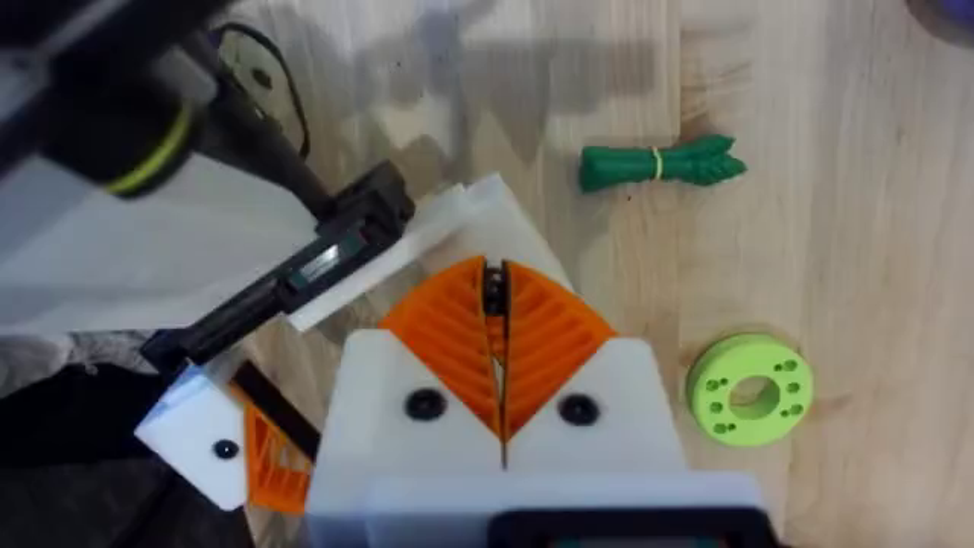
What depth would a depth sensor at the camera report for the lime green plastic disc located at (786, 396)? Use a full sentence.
The estimated depth of the lime green plastic disc located at (786, 396) from the camera is 408 mm.
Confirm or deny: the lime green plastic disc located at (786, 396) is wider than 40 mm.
Yes.
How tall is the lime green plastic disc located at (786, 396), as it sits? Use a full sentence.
The lime green plastic disc located at (786, 396) rises 21 mm from the work surface.
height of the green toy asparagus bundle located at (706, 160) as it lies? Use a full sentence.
As it sits, the green toy asparagus bundle located at (706, 160) is 31 mm tall.
